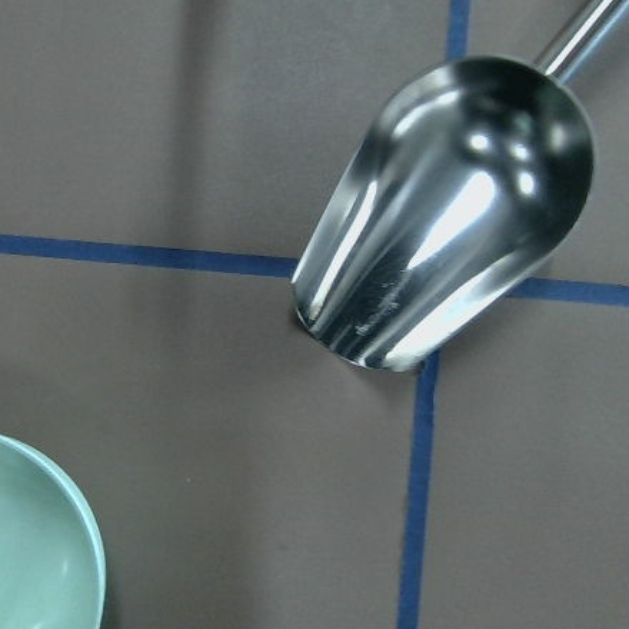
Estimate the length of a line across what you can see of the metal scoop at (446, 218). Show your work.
Physical size ≈ 16.1 cm
Opposite edges: (360, 365), (550, 44)
Size in pixels = √((550 − 360)² + (365 − 44)²) = 373 px
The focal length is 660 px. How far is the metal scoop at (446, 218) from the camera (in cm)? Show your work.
Depth = focal length × physical size / size in pixels = 660 × 16.1 / 373 = 28.5 cm
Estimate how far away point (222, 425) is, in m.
0.332
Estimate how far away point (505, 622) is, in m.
0.315
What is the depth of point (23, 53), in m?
0.350
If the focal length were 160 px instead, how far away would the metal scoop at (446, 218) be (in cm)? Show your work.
Depth = focal length × physical size / size in pixels = 160 × 16.1 / 373 = 6.9 cm
